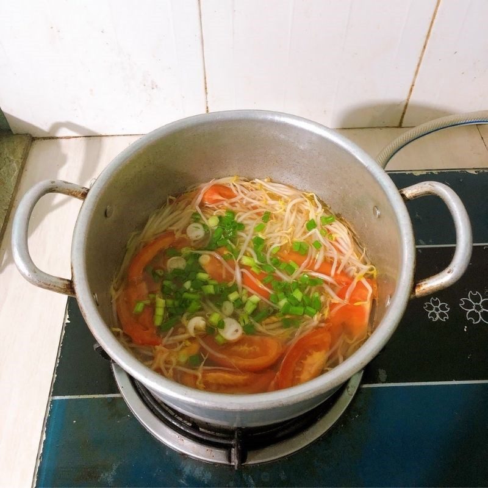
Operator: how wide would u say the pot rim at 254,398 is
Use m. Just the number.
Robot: 0.212
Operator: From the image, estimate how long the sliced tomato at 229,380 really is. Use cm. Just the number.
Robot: 6.9
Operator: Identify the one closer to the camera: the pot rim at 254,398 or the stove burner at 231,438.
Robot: pot rim
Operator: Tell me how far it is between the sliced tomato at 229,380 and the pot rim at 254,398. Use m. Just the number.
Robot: 0.090
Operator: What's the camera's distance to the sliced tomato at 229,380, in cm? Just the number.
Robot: 50.5
